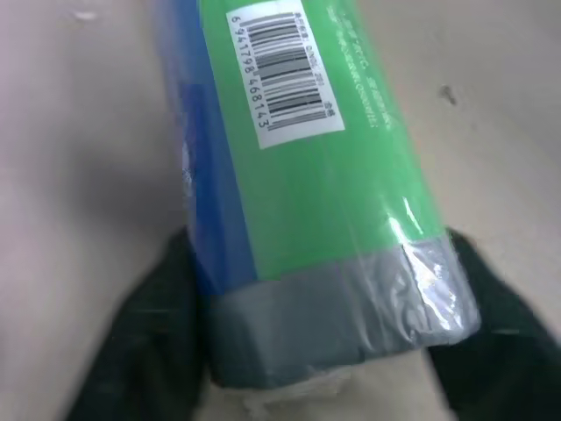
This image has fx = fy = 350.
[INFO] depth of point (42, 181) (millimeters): 103
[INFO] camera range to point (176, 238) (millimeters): 86
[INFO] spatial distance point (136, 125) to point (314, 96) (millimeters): 68
